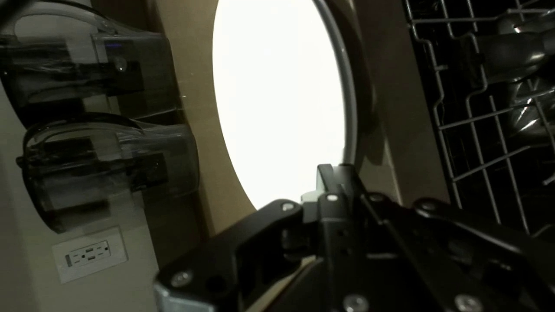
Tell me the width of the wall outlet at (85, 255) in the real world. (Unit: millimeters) Probably around 77 mm.
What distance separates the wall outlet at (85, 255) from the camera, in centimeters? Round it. That's 65 cm.
